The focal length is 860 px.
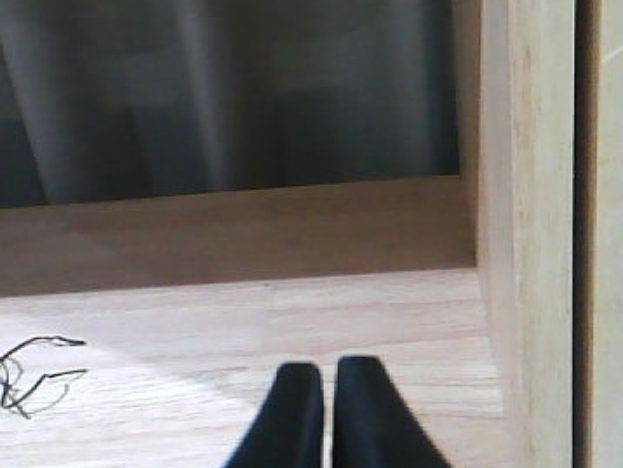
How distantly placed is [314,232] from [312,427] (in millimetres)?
442

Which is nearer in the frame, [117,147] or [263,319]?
[263,319]

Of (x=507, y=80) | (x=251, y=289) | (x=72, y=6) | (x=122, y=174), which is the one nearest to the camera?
(x=507, y=80)

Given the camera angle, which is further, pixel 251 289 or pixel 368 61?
pixel 368 61

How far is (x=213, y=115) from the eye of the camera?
65.5 cm

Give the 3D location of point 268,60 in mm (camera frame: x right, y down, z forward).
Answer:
(-32, -130, 639)

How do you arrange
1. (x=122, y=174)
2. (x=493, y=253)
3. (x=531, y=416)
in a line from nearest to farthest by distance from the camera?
(x=531, y=416) → (x=493, y=253) → (x=122, y=174)

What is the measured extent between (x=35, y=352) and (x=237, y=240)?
0.142m

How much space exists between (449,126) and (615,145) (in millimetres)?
384

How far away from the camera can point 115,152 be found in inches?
26.42

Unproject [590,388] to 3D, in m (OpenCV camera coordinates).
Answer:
(0.096, 0.053, 0.296)

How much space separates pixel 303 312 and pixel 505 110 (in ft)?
0.719

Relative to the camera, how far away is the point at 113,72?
0.647 m

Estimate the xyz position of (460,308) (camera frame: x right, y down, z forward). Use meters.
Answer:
(0.076, 0.038, 0.441)

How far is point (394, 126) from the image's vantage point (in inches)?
25.60

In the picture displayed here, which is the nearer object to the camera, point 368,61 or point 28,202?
point 368,61

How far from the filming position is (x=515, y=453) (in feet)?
1.071

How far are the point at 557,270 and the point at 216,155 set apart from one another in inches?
16.88

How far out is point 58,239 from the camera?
57.7cm

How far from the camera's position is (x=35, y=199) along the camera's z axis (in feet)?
2.264

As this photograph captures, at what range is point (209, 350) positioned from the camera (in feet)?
1.428

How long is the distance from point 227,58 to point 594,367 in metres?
0.420

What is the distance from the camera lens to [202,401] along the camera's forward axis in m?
0.401
